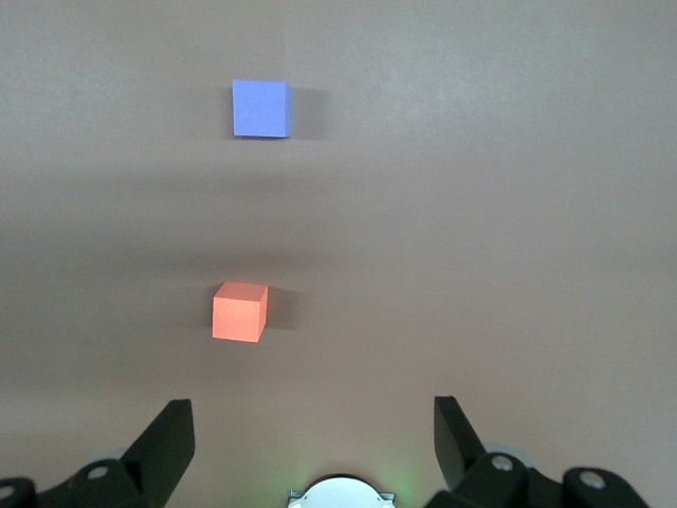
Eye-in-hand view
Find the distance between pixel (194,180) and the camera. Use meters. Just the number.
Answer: 0.541
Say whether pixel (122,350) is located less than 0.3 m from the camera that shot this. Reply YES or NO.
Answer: NO
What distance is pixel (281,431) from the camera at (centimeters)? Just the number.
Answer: 66.2
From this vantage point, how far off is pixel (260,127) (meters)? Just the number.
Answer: 0.467
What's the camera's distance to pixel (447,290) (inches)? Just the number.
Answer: 23.1
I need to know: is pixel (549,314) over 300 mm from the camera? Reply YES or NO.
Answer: YES
